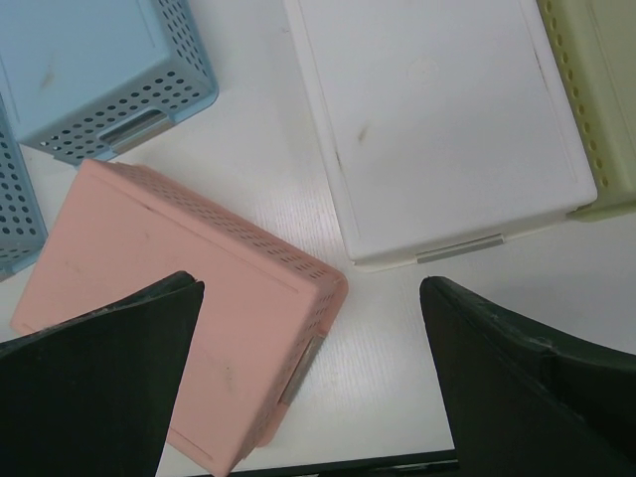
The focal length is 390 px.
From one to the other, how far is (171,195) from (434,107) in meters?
0.255

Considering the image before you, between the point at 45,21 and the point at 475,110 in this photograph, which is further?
the point at 45,21

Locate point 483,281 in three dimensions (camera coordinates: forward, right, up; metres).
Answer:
(0.373, 0.161, -0.044)

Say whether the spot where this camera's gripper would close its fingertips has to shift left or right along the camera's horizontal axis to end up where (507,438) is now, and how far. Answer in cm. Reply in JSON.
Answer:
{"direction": "right", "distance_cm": 4.6}

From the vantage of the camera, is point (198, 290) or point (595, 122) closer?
point (198, 290)

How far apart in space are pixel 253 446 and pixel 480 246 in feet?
0.976

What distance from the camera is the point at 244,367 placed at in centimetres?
32.9

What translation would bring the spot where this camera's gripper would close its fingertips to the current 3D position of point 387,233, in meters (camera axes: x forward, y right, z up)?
(0.162, 0.059, 0.021)

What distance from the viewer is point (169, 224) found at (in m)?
0.350

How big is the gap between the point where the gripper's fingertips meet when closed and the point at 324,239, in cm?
25.8

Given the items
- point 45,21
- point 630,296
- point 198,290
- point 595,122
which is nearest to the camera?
point 198,290

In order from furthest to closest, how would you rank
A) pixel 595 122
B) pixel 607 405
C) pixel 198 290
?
1. pixel 595 122
2. pixel 198 290
3. pixel 607 405

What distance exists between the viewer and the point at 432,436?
0.375 meters

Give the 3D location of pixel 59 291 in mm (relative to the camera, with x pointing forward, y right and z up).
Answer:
(372, -247, -54)

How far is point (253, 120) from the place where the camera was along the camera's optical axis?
429 mm

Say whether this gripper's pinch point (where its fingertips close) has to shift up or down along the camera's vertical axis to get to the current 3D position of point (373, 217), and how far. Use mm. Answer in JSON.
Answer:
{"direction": "up", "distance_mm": 33}

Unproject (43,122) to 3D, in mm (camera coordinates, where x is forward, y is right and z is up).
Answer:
(385, -272, 113)

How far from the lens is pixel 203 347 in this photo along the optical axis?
0.338m

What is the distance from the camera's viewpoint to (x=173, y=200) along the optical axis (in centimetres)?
36.8

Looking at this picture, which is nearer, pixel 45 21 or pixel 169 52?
pixel 169 52

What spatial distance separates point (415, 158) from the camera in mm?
309

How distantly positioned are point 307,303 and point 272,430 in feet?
0.571

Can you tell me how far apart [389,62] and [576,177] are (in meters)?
0.169

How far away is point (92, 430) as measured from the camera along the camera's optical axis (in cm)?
7.8

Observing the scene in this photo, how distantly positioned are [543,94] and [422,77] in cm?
9.1

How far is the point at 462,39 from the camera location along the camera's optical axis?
0.307 meters

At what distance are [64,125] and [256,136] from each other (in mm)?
194
